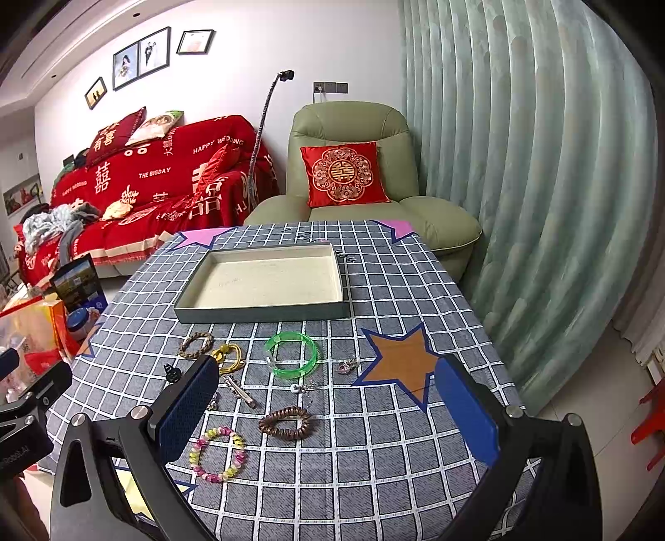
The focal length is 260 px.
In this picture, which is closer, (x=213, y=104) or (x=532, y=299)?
(x=532, y=299)

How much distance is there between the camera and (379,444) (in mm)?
242

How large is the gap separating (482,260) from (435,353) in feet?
2.665

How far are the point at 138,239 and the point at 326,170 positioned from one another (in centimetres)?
110.3

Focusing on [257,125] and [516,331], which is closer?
[516,331]

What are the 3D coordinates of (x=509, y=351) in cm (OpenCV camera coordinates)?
(70.9, 25.9, 77.5)

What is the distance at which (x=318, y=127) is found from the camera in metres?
1.303

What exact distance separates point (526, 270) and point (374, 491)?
2.755 ft

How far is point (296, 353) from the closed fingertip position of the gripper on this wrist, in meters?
0.239

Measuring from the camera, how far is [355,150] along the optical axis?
1.233 m

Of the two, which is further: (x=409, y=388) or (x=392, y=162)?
(x=392, y=162)

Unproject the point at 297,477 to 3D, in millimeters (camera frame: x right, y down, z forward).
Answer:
(-29, 202, 212)

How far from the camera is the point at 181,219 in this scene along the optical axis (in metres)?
1.135

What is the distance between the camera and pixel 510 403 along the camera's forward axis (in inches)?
9.92

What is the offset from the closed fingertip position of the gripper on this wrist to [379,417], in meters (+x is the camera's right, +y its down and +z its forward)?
(0.063, 0.122, 0.141)

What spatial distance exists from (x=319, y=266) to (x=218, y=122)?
5.278 ft

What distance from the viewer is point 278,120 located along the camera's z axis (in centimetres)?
162.2

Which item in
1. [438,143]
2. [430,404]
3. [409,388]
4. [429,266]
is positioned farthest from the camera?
[438,143]

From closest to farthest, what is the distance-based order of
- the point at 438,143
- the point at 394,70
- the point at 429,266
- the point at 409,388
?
1. the point at 409,388
2. the point at 429,266
3. the point at 438,143
4. the point at 394,70

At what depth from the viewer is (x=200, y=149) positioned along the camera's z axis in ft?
4.814

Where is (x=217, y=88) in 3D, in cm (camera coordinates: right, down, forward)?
(-84.9, -153.3, 143.3)

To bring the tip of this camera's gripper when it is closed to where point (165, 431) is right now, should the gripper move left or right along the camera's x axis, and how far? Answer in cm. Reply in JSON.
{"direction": "left", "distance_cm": 5.1}

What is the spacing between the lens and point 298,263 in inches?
21.91

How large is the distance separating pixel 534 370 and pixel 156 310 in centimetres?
112.4

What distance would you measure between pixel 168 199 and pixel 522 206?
6.450 ft

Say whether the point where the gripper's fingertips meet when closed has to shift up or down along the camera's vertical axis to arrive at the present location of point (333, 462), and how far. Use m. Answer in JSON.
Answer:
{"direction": "down", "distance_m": 0.154}

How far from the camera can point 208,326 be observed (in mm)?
401
